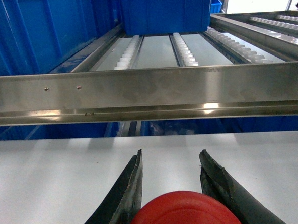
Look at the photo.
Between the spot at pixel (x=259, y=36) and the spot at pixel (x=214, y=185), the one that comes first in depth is the spot at pixel (x=214, y=185).
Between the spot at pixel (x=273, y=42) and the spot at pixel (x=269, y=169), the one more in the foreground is the spot at pixel (x=269, y=169).
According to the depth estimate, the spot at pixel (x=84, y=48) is 547 mm from the camera.
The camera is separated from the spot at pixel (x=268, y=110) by 360 mm.
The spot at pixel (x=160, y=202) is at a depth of 64 mm.
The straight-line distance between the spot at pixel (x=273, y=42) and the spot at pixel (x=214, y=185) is 568 mm.
